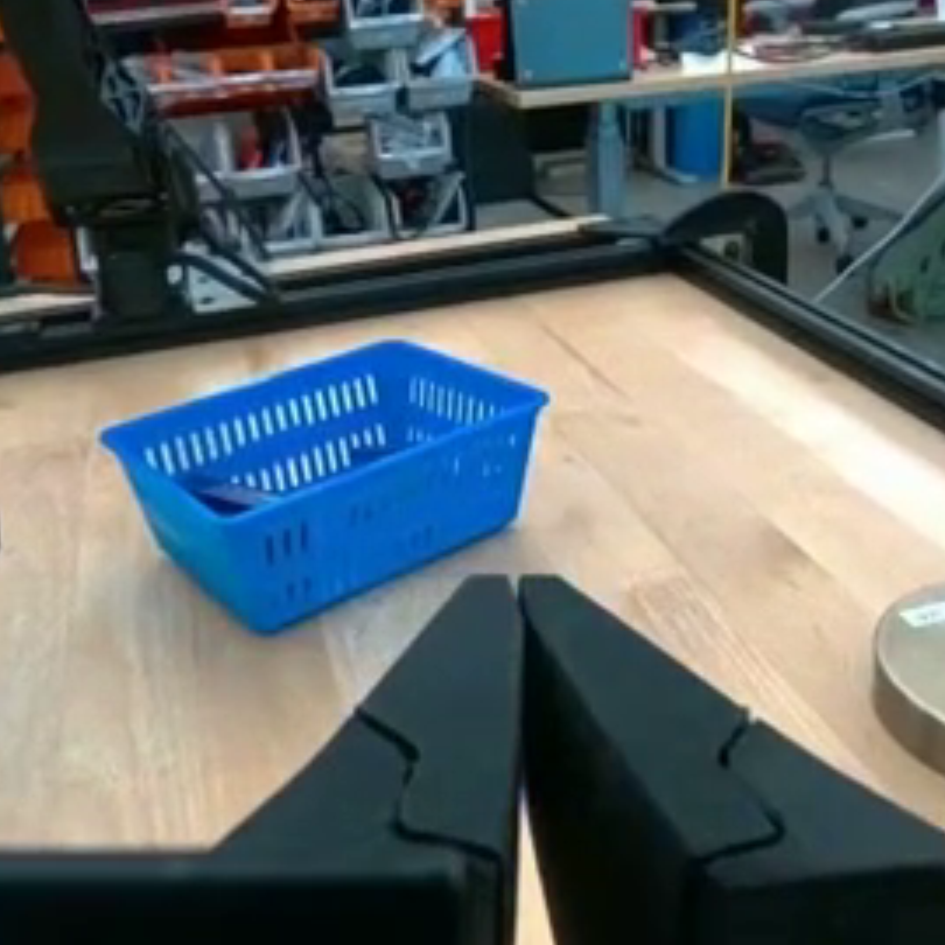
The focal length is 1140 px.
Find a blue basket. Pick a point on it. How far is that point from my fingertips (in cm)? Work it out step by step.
Where the fingertips would meet: at (512, 620), depth ≈ 10.9 cm
Blue basket: at (292, 439), depth ≈ 50.3 cm
Ahead = object depth - fingertip depth = 50.3 - 10.9 = 39.4 cm
Right of the fingertips ≈ -5.9 cm
Down from the fingertips ≈ -1.3 cm
Straight-line distance = √(ahead² + right² + down²) = √(39.4² + (-5.9)² + (-1.3)²) = 39.9 cm
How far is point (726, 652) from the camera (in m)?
0.383
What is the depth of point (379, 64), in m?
2.130
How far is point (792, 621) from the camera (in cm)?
39.5
